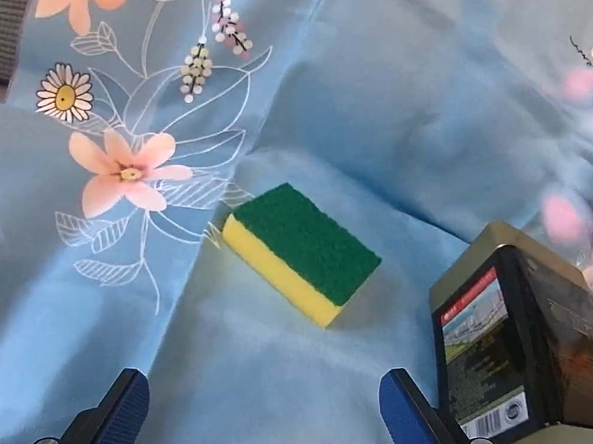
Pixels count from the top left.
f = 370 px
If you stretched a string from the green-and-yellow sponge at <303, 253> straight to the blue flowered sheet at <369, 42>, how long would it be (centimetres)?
17.4 cm
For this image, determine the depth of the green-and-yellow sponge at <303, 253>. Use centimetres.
22.1 cm
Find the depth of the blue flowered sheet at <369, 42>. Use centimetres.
23.0 cm
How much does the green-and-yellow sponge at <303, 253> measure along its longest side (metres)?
0.088 m
